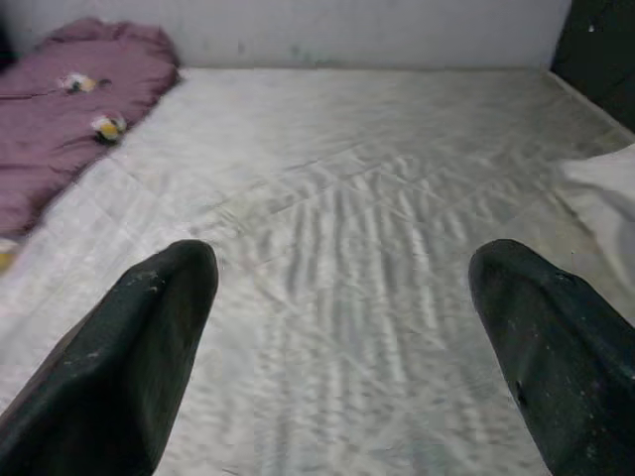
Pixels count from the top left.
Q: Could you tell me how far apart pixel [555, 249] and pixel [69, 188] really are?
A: 86.9 centimeters
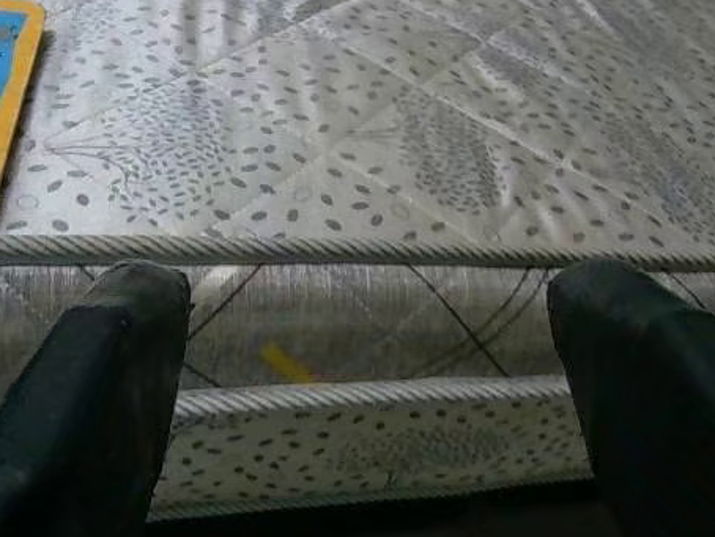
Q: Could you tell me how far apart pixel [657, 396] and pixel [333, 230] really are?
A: 22.5 centimeters
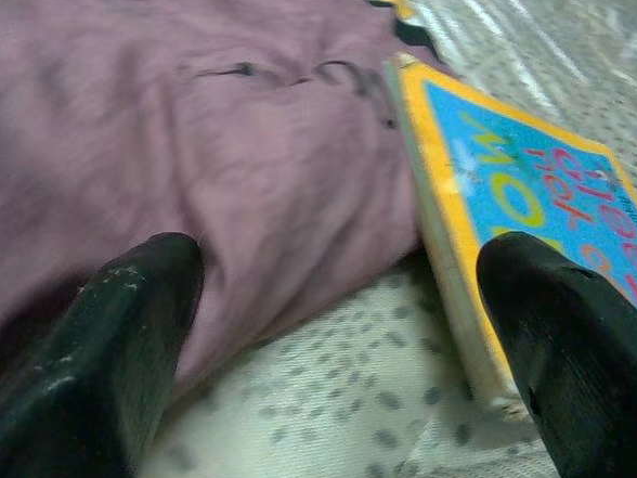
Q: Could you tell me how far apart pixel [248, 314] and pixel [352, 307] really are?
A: 5.9 centimeters
